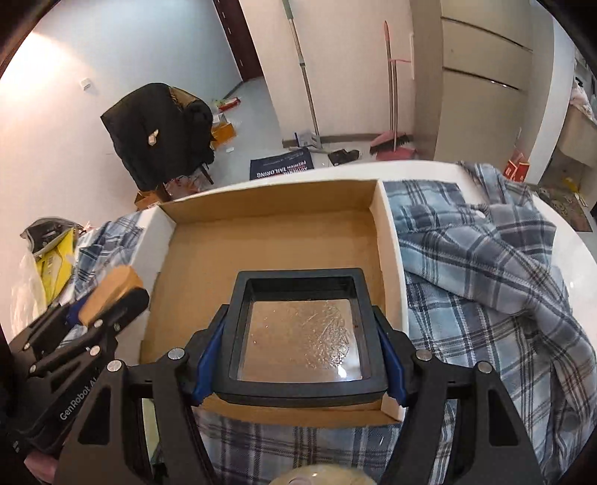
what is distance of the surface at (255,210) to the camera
Roughly 22.5 cm
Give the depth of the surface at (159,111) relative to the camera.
Roughly 91.8 cm
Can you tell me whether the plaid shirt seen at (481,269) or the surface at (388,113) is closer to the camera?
The plaid shirt seen at (481,269)
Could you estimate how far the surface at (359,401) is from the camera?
Roughly 7.2 cm
